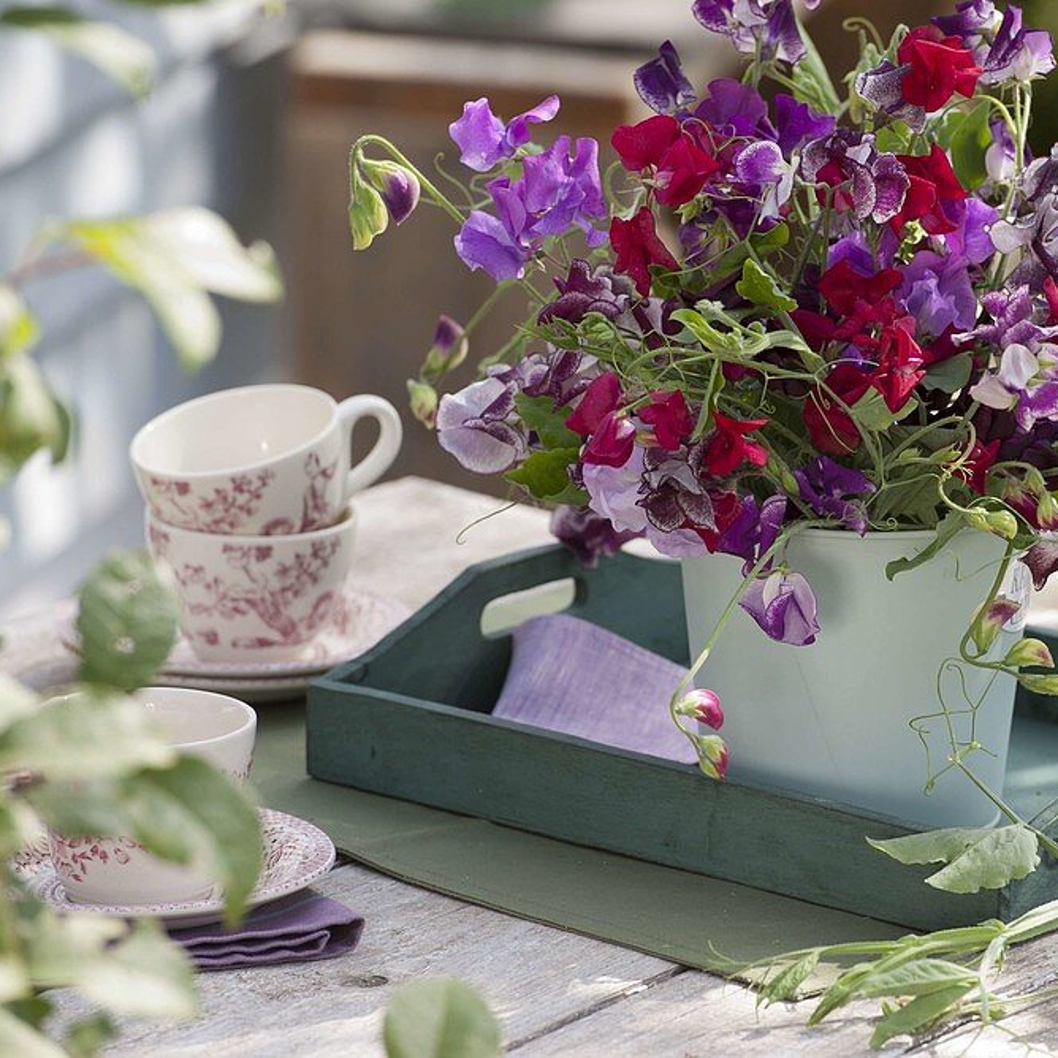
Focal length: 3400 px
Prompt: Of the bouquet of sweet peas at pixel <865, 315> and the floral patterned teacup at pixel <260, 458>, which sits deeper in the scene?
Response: the floral patterned teacup

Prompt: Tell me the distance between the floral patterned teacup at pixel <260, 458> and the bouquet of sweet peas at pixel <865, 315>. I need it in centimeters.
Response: 47.5 cm

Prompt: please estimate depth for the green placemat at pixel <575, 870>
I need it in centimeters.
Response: 139.1 cm

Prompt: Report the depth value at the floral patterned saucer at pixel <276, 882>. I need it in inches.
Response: 52.5 in

